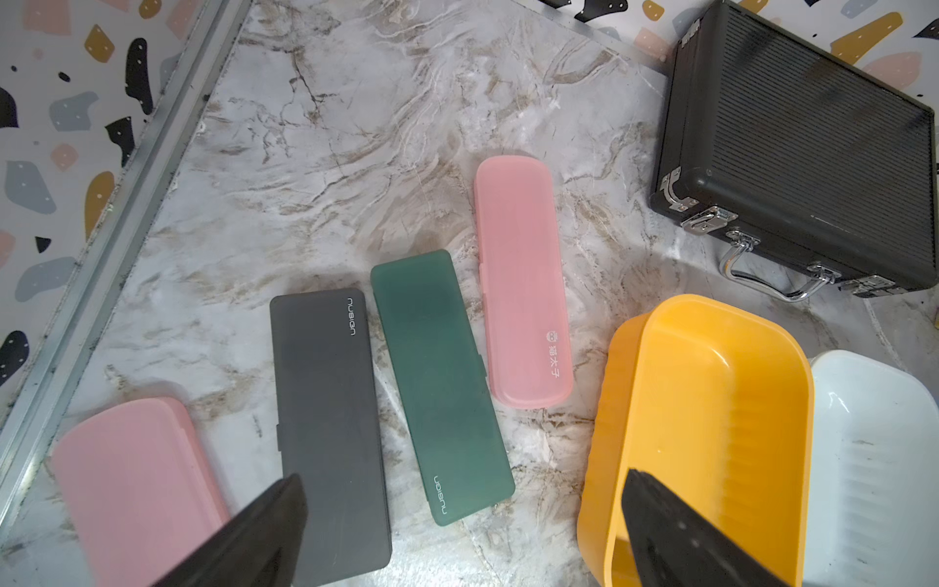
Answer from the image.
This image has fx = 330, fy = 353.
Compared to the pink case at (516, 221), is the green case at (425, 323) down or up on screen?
Down
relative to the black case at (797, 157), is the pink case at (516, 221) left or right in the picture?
Left
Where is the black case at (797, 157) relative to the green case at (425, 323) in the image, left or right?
Right
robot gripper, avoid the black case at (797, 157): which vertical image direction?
Down
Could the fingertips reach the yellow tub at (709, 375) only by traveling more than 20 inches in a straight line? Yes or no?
No
